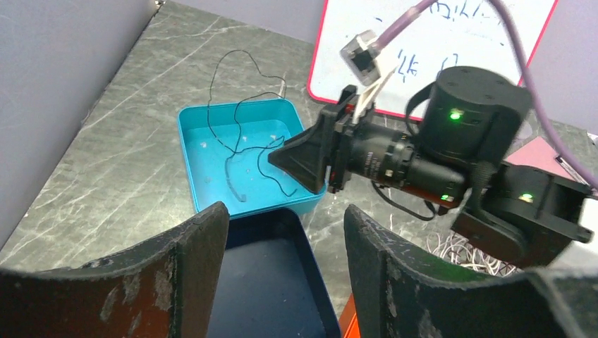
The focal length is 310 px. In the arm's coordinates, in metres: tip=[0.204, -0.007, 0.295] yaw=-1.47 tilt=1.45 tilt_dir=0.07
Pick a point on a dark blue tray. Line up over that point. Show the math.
Dark blue tray: pixel (273, 304)
Going straight down, the gripper lands at: (232, 300)
Offset right in the picture ~ 0.053 m
Offset up in the picture ~ -0.001 m
Picture right, in the arm's axes = (cos(yaw), sin(yaw)) = (cos(-1.47), sin(-1.47)) = (0.101, -0.995)
Picture up, in the arm's axes = (-sin(yaw), cos(yaw)) = (0.995, 0.101)
Move = offset right * picture right + offset up * picture up = 0.053 * (0.101, -0.995) + (-0.001) * (0.995, 0.101) = (0.004, -0.053) m
Target = tip + move = (0.204, -0.007) + (0.004, -0.053) = (0.208, -0.060) m
Length of the move = sqrt(0.004**2 + (-0.053)**2) = 0.053 m
Lined up before moving (within 0.02 m)? 0.053 >= 0.02, so no
